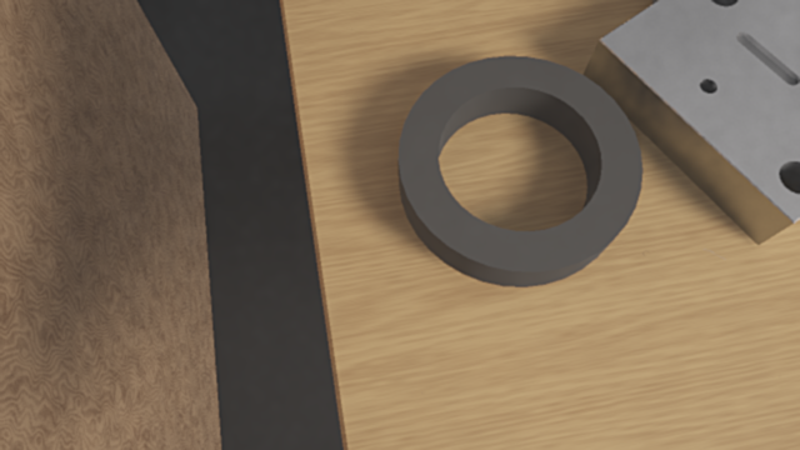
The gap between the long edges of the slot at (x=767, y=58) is 0.008 m.
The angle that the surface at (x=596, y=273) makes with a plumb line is 90°.
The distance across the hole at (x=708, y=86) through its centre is 0.009 m.
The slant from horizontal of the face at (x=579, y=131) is 90°.
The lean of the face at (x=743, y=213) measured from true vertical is 0°.
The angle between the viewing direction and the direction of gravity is 22°.
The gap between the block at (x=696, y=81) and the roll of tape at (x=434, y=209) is 0.015 m.
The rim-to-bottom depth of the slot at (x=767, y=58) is 0.003 m.
